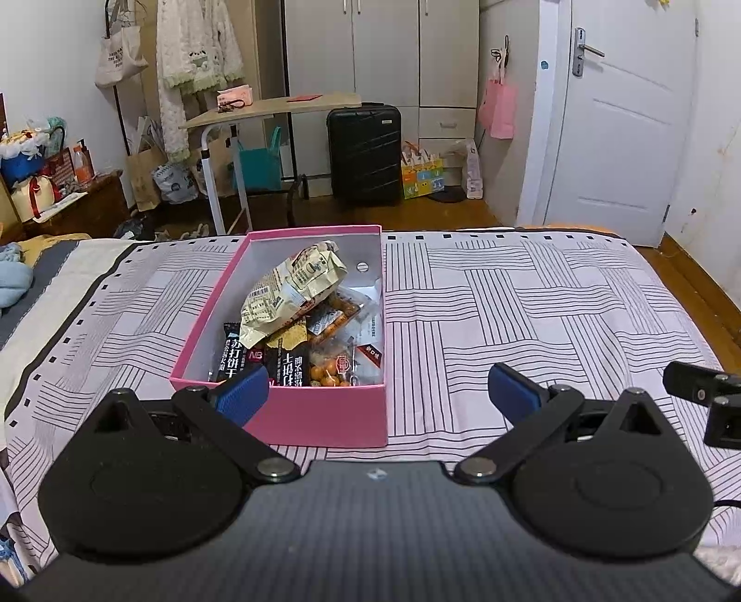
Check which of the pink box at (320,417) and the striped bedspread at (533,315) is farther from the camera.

the striped bedspread

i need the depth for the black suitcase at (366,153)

roughly 1.624 meters

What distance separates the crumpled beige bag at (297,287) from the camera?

roughly 0.360 meters

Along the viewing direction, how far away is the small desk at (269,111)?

roughly 0.915 meters

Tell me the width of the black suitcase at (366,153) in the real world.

roughly 0.358 meters

